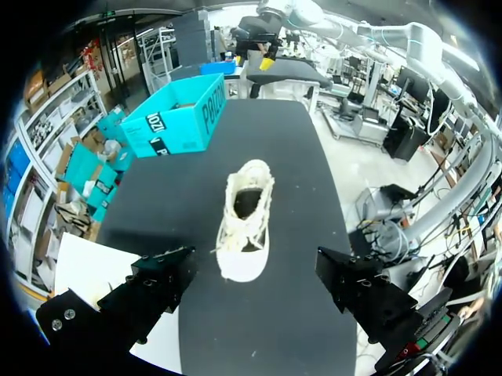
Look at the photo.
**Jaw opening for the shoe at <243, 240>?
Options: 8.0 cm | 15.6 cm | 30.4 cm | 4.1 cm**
8.0 cm

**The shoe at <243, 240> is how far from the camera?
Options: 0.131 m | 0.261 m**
0.261 m

